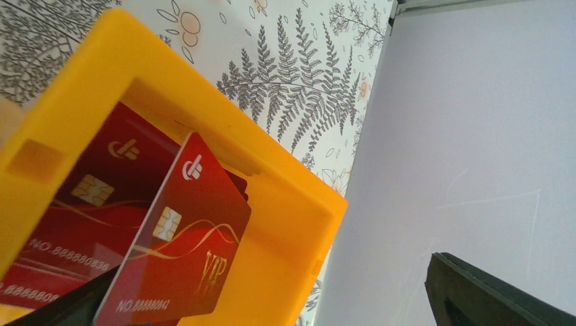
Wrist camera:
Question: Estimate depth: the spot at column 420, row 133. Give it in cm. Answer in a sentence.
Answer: The distance between the lens and the spot at column 420, row 133 is 32.5 cm.

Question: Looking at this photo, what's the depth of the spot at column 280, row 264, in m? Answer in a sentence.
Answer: From the viewpoint of this photo, the spot at column 280, row 264 is 0.140 m away.

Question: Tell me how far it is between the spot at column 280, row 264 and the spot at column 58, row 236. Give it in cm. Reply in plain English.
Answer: Straight-line distance, the spot at column 280, row 264 to the spot at column 58, row 236: 8.8 cm.

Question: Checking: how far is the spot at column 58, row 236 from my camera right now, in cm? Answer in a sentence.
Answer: The spot at column 58, row 236 sits 9.6 cm from the camera.

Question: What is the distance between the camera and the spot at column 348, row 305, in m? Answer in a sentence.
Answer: The depth of the spot at column 348, row 305 is 0.352 m.

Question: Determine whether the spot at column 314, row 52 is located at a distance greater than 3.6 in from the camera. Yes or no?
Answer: Yes

